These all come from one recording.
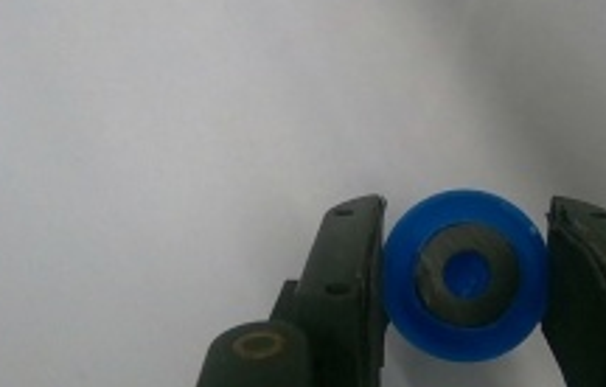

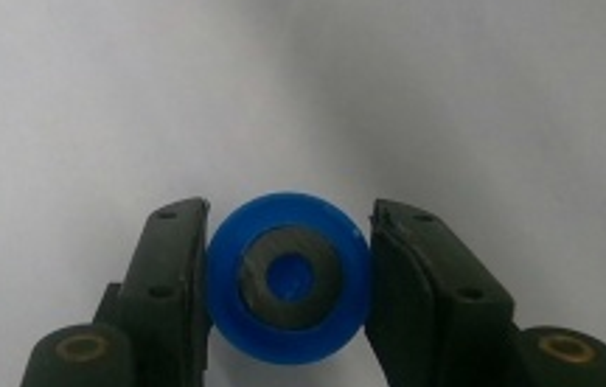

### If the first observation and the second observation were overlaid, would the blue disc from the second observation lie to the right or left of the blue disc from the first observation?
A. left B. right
A. left

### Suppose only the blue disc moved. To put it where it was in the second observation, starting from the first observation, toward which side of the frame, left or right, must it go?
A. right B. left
B. left

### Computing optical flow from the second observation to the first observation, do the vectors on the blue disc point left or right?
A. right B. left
A. right

